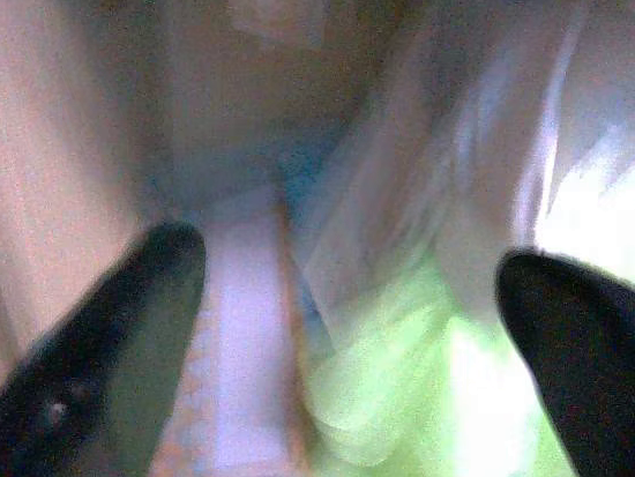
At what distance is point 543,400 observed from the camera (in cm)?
8.9

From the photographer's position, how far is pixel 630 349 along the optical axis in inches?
2.48

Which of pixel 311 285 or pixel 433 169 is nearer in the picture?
pixel 433 169

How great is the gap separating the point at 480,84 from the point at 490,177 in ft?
0.19

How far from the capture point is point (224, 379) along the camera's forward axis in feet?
1.51

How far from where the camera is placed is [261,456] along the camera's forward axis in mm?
424

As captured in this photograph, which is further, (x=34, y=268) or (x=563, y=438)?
(x=34, y=268)

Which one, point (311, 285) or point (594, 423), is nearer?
point (594, 423)

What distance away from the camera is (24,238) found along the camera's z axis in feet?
1.25

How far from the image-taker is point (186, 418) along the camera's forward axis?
451mm

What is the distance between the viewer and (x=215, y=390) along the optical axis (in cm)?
45.7

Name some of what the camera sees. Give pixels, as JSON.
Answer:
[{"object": "green cloth", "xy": [391, 401]}]

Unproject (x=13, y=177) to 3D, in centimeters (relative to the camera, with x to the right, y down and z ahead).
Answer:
(-22.7, -4.6, 35.2)

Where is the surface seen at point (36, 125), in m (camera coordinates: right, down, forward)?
(-0.222, -0.089, 0.370)

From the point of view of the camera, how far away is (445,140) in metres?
0.32

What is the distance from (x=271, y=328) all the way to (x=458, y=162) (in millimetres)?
255

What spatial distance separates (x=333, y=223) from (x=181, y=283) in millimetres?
400

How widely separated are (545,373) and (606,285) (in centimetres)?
2.2
